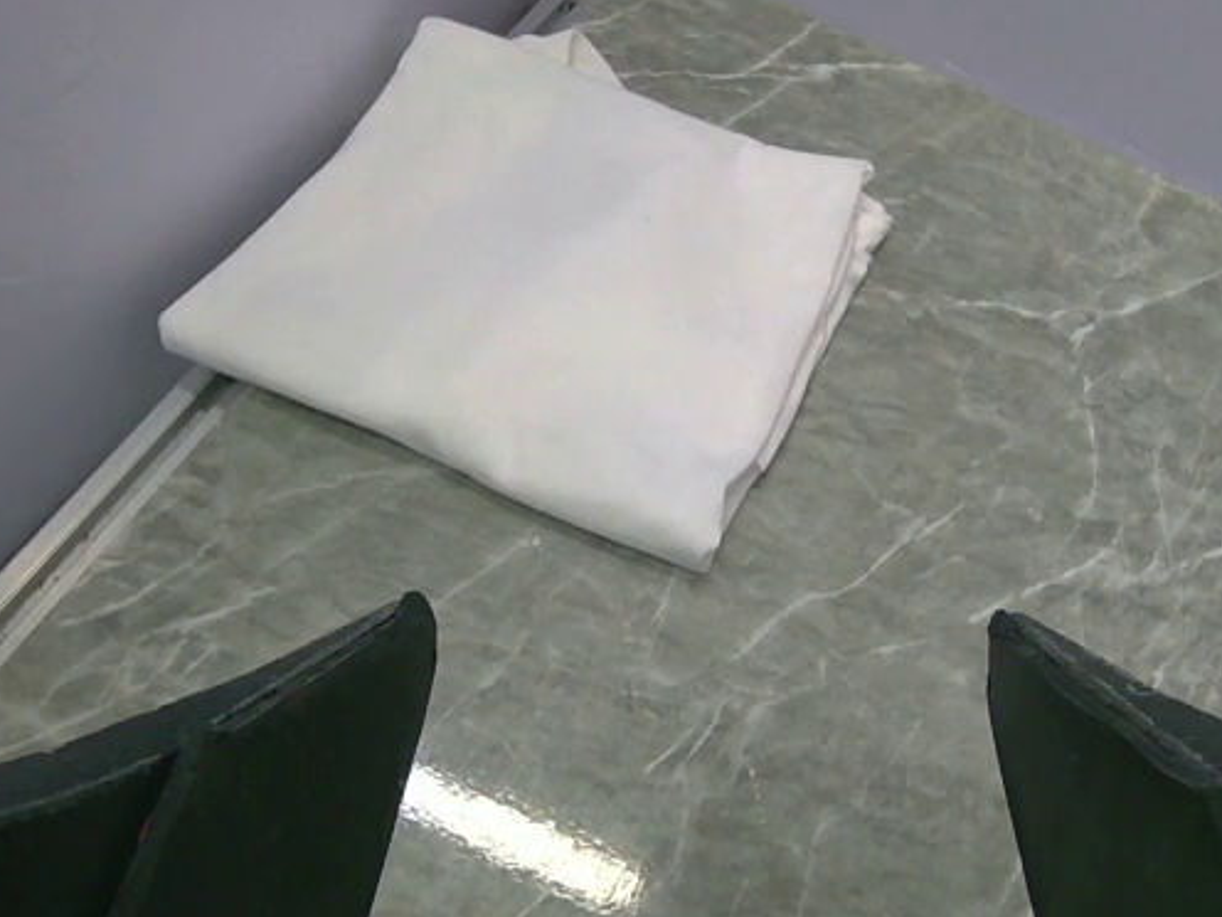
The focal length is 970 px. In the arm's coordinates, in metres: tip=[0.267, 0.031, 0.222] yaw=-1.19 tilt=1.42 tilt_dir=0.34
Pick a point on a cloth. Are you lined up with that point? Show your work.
Cloth: pixel (570, 287)
Going straight down, the gripper lands at: (592, 874)
Gap right in the picture ≈ -0.032 m
Gap up in the picture ≈ 0.229 m
Picture right, in the arm's axes = (cos(yaw), sin(yaw)) = (cos(-1.19), sin(-1.19)) = (0.372, -0.928)
Picture up, in the arm's axes = (-sin(yaw), cos(yaw)) = (0.928, 0.372)
Move = gap right × picture right + gap up × picture up = -0.032 × (0.372, -0.928) + 0.229 × (0.928, 0.372) = (0.201, 0.115) m
Target = tip + move = (0.267, 0.031) + (0.201, 0.115) = (0.468, 0.146) m
Length of the move = √(0.201² + 0.115²) = 0.232 m
Lined up (within 0.02 m)? 0.232 ≥ 0.02, so no
